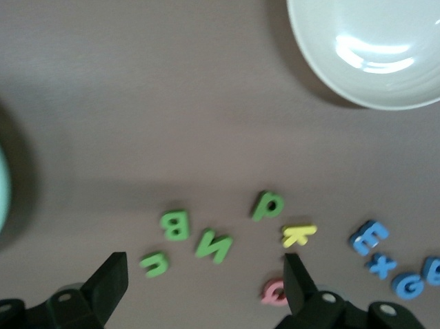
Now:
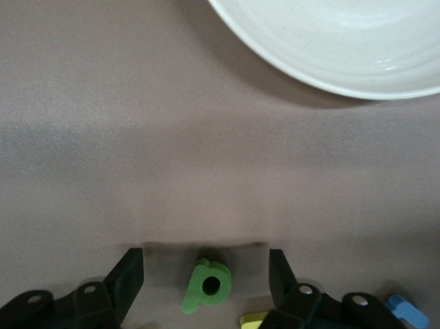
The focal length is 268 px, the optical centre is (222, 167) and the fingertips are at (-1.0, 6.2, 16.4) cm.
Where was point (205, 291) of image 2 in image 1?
[268, 209]
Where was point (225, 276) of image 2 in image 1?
[280, 201]
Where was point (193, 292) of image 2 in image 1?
[261, 209]
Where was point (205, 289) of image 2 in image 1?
[268, 208]
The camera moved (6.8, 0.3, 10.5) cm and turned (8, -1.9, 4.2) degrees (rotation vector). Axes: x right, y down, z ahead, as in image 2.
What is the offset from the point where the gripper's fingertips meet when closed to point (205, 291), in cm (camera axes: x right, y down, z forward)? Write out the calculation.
Same point in image 1: (268, 209)
Lens distortion: small
Corrected for the turn = (268, 209) rotated by (-8, 1.9, -4.2) degrees = (283, 245)
Shift in x = 283 - 205 = 78 px
Pixels from centre = 283 - 222 = 61 px
Depth = (focal length · move right - pixels from centre · move ahead) / shift = (268 · 6.8 - 61 · 10.5) / 78 = (1822.4 - 640.5) / 78 = 1181.9 / 78 = 15.2 cm
Right of the camera = (x - centre x) · depth / focal length = (205 - 222) · 15.2 / 268 = -1.0 cm
Down from the camera = (y - centre y) · depth / focal length = (291 - 167) · 15.2 / 268 = 7.0 cm
Offset = (right, down, depth) - fingertips = (-1.0, 7.0, 15.2) - (-1.0, 6.2, 16.4) = (0.0, 0.8, -1.2) cm
Between the fingers? yes
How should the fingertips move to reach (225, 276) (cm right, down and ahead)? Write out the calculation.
Same point in image 1: (280, 201)
Lens distortion: small
Corrected for the turn = (280, 201) rotated by (-8, 1.9, -4.2) degrees = (295, 235)
Shift in x = 295 - 225 = 70 px
Pixels from centre = 295 - 222 = 73 px
Depth = (focal length · move right - pixels from centre · move ahead) / shift = (268 · 6.8 - 73 · 10.5) / 70 = (1822.4 - 766.5) / 70 = 1055.9 / 70 = 15.1 cm
Right of the camera = (x - centre x) · depth / focal length = (225 - 222) · 15.1 / 268 = 0.2 cm
Down from the camera = (y - centre y) · depth / focal length = (276 - 167) · 15.1 / 268 = 6.1 cm
Offset = (right, down, depth) - fingertips = (0.2, 6.1, 15.1) - (-1.0, 6.2, 16.4) = (1.2, -0.1, -1.3) cm
Between the fingers? yes
